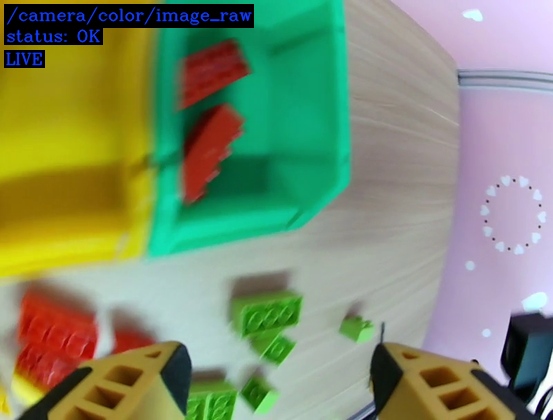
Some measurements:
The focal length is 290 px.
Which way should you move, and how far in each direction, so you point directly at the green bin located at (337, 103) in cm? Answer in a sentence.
The offset is 3.5cm right and 6.8cm up.
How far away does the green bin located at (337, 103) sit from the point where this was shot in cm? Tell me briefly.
Somewhere near 16.9cm.
